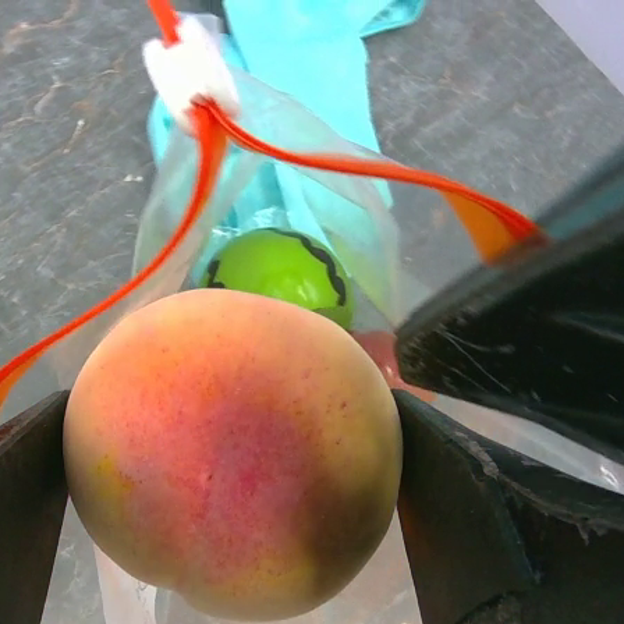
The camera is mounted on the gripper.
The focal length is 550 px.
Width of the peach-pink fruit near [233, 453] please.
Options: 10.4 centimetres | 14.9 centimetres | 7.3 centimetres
7.3 centimetres
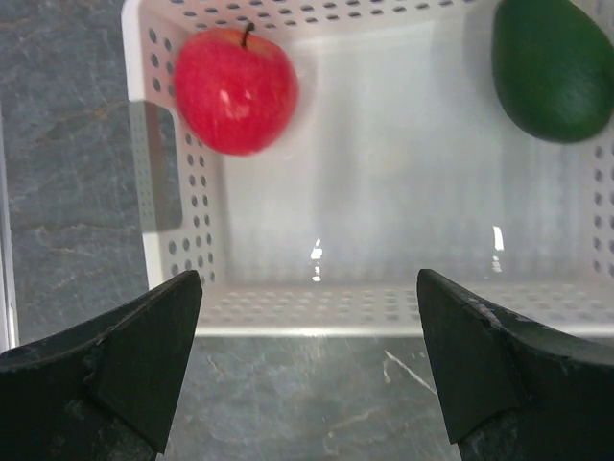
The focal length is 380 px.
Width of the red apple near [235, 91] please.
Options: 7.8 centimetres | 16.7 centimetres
7.8 centimetres
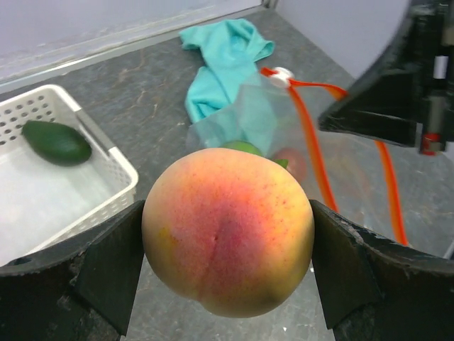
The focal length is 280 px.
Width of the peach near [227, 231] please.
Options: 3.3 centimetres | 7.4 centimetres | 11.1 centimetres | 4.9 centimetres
7.4 centimetres
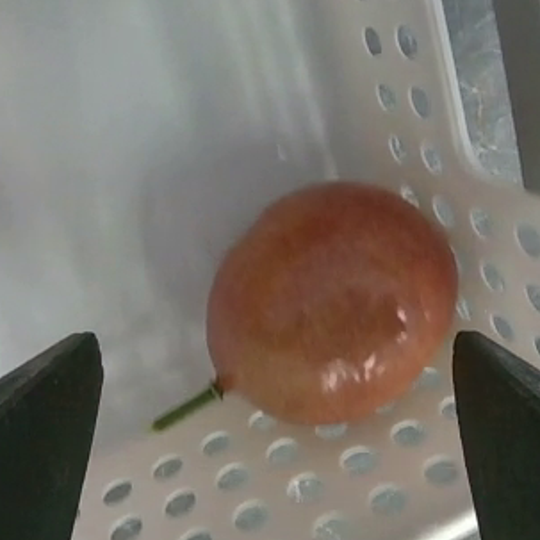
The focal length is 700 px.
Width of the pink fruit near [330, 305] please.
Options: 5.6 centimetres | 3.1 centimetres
5.6 centimetres
